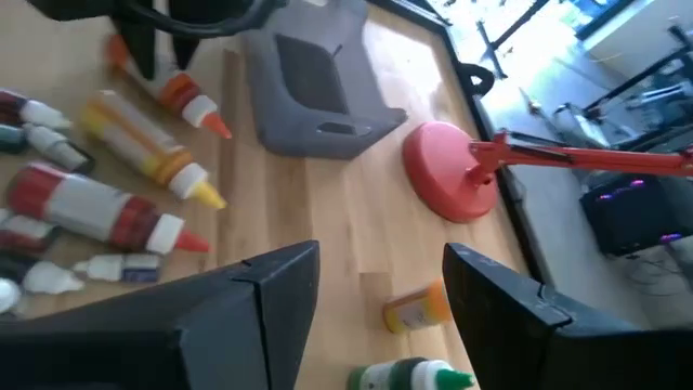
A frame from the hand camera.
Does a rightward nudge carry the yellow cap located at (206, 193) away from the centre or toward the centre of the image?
toward the centre
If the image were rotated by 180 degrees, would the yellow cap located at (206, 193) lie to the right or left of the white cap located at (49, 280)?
left
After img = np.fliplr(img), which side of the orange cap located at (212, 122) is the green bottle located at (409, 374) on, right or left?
left
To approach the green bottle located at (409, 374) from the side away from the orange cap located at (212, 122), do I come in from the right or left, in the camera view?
right
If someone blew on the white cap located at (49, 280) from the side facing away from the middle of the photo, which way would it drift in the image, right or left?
right
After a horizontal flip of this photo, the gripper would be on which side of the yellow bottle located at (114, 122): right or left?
left
